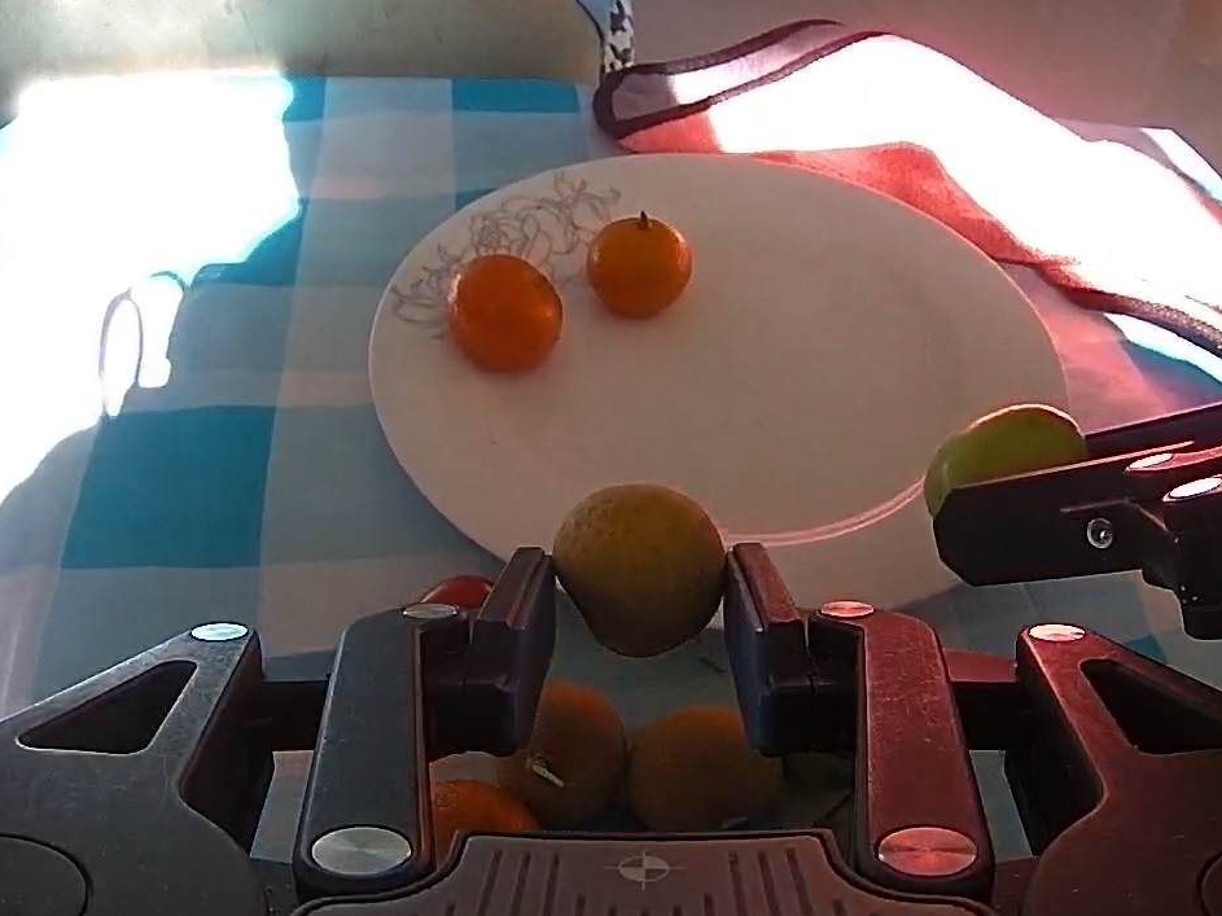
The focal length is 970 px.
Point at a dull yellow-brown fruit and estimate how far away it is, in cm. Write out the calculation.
Position in the image: (642, 555)
Opposite edges: (600, 493), (689, 638)
Size in pixels = sqrt((689 - 600)**2 + (638 - 493)**2) = 170 px
True size ~ 2.6 cm
Distance from the camera = focal length * true size / size in pixels = 970 * 2.6 / 170 = 14.8 cm
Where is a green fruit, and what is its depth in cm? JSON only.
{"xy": [1023, 438], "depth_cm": 17.3}
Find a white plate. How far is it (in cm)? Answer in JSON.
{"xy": [836, 333], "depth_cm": 29.6}
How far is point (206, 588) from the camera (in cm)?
21.4
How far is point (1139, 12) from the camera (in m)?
1.655
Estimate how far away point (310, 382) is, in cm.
27.1
